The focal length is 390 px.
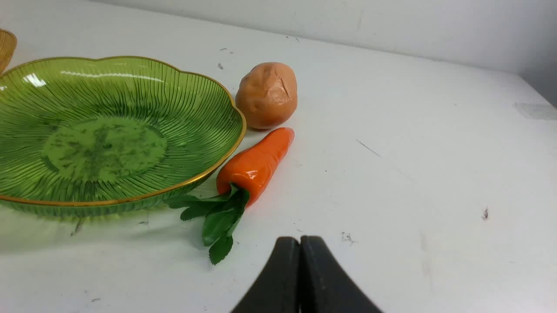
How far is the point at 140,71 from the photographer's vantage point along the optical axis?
0.443 m

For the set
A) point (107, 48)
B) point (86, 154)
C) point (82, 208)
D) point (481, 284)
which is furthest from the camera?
point (107, 48)

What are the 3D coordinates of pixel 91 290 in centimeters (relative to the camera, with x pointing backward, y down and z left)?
(-25.3, 8.3, 12.0)

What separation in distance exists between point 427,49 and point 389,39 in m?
0.077

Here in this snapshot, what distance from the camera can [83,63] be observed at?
0.423m

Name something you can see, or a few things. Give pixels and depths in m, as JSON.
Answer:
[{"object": "green plate", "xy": [131, 201], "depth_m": 0.270}]

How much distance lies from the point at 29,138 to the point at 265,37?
43.9cm

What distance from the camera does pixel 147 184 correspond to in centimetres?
34.4

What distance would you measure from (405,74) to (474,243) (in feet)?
1.270

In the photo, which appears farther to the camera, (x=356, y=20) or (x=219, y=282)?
(x=356, y=20)

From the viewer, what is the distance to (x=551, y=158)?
20.42 inches

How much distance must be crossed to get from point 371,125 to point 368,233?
197 mm

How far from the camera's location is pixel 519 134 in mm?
559

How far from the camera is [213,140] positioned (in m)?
0.393

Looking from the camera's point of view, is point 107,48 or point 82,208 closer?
point 82,208

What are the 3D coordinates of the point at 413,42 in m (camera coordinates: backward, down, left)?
(-0.737, -0.221, -0.251)

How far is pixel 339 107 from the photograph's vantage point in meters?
0.530

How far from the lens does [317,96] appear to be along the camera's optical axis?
21.39 inches
